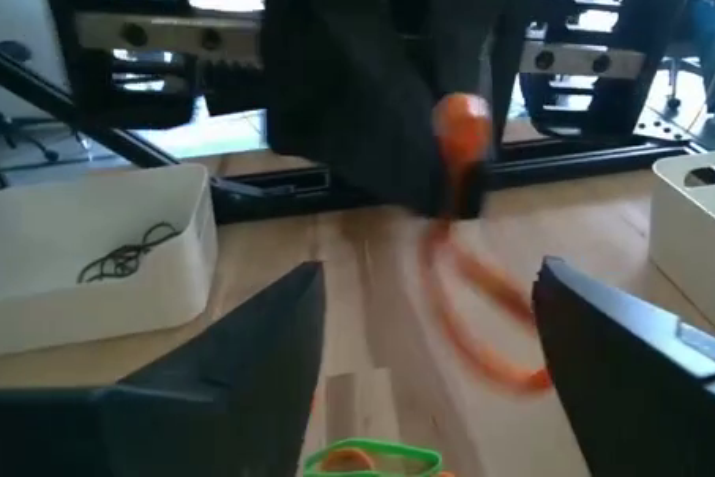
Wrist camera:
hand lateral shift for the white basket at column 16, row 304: Left 27.5 centimetres.
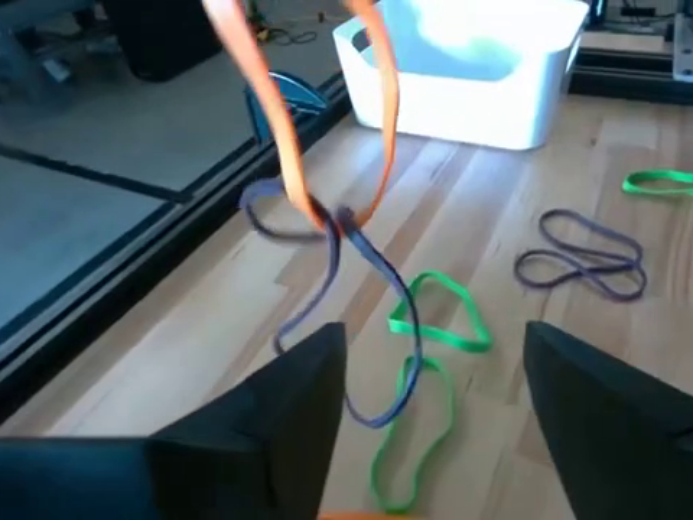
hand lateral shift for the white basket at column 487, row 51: Right 7.7 centimetres.
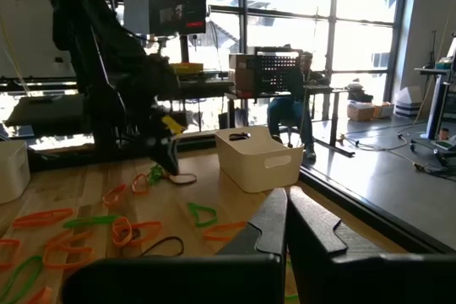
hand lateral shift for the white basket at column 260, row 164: Left 1.6 centimetres.
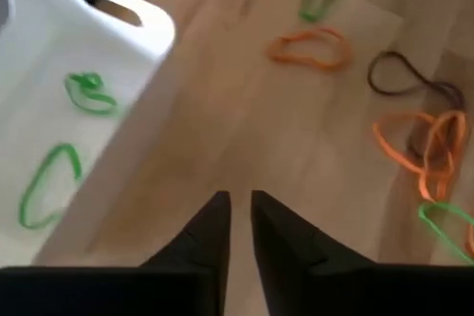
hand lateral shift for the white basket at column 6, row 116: Left 19.0 centimetres.
